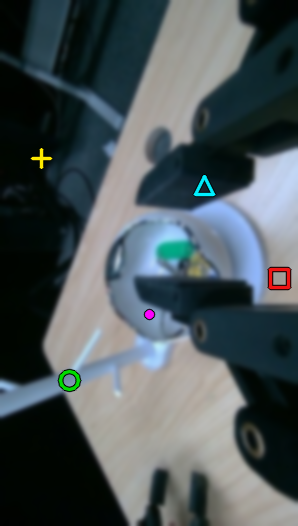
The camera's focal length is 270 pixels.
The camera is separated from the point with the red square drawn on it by 0.27 m.
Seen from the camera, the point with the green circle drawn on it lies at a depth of 0.29 m.
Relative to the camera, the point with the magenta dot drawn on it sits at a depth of 0.31 m.
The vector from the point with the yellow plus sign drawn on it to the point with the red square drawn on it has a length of 1.67 m.
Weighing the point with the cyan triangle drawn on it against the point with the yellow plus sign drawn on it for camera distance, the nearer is the point with the cyan triangle drawn on it.
